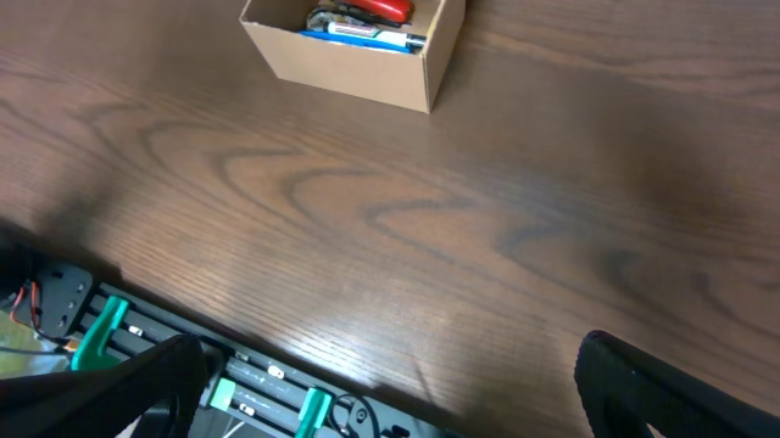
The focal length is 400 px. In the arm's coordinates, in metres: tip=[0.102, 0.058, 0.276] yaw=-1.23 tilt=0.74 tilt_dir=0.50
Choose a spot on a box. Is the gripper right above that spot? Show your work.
Box: at (391, 78)
Spot straight below the gripper: (433, 345)
Offset right in the picture: about -0.031 m
Offset up in the picture: about 0.251 m
Picture right, in the arm's axes = (cos(yaw), sin(yaw)) = (cos(-1.23), sin(-1.23)) = (0.334, -0.942)
Picture up, in the arm's axes = (-sin(yaw), cos(yaw)) = (0.942, 0.334)
Move = offset right * picture right + offset up * picture up = -0.031 * (0.334, -0.942) + 0.251 * (0.942, 0.334) = (0.226, 0.113) m
New position = tip + move = (0.102, 0.058) + (0.226, 0.113) = (0.328, 0.171) m
Length of the move = sqrt(0.226^2 + 0.113^2) = 0.253 m
Lined up (within 0.02 m)? 0.253 >= 0.02, so no
